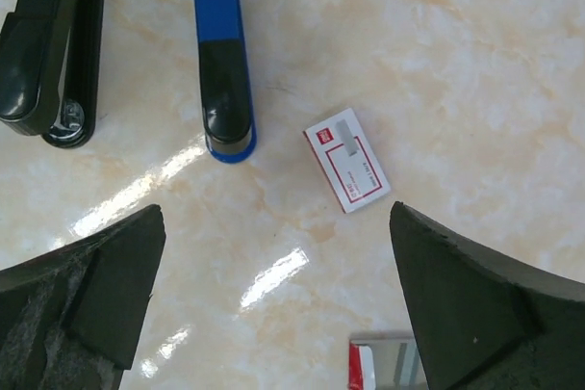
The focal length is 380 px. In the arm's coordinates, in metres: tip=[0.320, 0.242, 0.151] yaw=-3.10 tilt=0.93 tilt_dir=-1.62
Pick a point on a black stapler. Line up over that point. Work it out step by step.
Black stapler: at (44, 71)
Where the gripper would land: (256, 197)
Offset right in the picture ≈ -0.122 m
Offset up in the picture ≈ 0.072 m
Picture right, in the arm's axes = (cos(yaw), sin(yaw)) = (cos(-3.10), sin(-3.10)) = (-0.999, -0.042)
Picture up, in the arm's axes = (-sin(yaw), cos(yaw)) = (0.042, -0.999)
Move = offset right * picture right + offset up * picture up = -0.122 * (-0.999, -0.042) + 0.072 * (0.042, -0.999) = (0.125, -0.067) m
Target = tip + move = (0.320, 0.242) + (0.125, -0.067) = (0.445, 0.175) m
Length of the move = sqrt(0.125^2 + (-0.067)^2) = 0.142 m
Lined up already (within 0.02 m)? 0.142 >= 0.02, so no
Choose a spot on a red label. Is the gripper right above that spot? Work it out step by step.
Red label: at (324, 137)
Where the gripper would land: (256, 197)
Offset right in the picture ≈ 0.047 m
Offset up in the picture ≈ 0.045 m
Picture right, in the arm's axes = (cos(yaw), sin(yaw)) = (cos(-3.10), sin(-3.10)) = (-0.999, -0.042)
Picture up, in the arm's axes = (-sin(yaw), cos(yaw)) = (0.042, -0.999)
Move = offset right * picture right + offset up * picture up = 0.047 * (-0.999, -0.042) + 0.045 * (0.042, -0.999) = (-0.045, -0.047) m
Target = tip + move = (0.320, 0.242) + (-0.045, -0.047) = (0.275, 0.195) m
Length of the move = sqrt((-0.045)^2 + (-0.047)^2) = 0.065 m
Lined up (within 0.02 m)? 0.065 >= 0.02, so no
